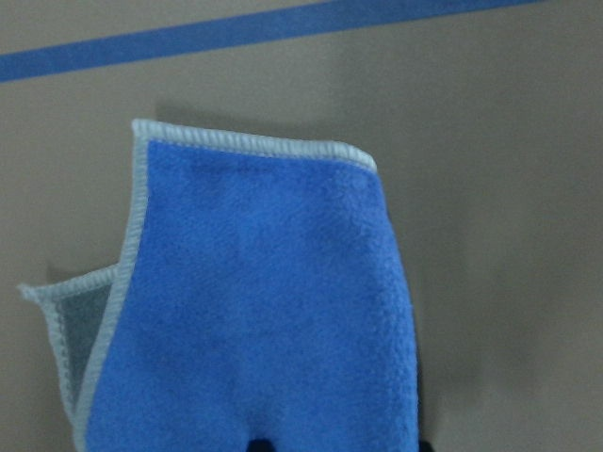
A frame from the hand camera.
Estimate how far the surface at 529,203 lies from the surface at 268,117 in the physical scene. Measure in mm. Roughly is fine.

95

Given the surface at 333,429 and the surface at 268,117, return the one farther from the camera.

surface at 268,117

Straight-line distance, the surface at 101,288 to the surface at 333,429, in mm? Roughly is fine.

96

